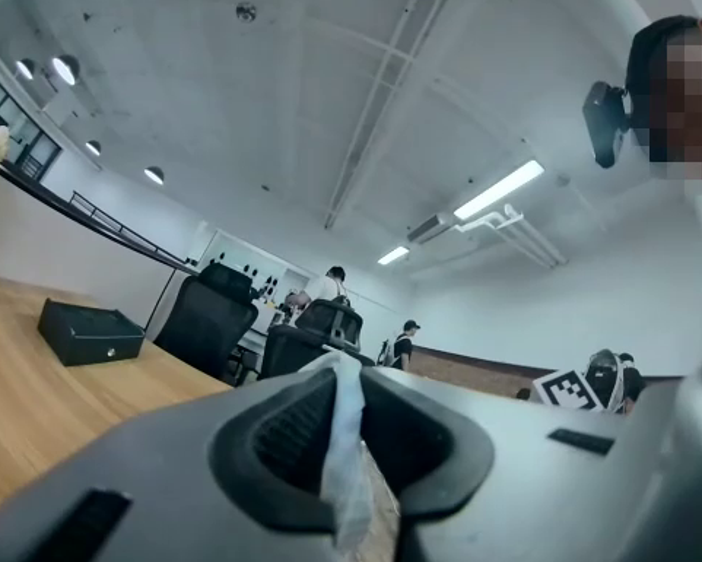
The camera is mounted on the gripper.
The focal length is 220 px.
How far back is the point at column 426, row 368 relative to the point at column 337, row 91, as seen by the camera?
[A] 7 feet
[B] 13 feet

[A] 7 feet

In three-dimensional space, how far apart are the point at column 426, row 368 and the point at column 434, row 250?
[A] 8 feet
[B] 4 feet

[A] 8 feet

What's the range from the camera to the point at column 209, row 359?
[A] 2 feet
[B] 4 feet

[B] 4 feet

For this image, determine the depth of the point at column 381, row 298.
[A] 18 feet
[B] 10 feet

[A] 18 feet

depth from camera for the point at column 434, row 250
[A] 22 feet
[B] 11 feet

[B] 11 feet

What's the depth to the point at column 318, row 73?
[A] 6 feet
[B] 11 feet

[A] 6 feet

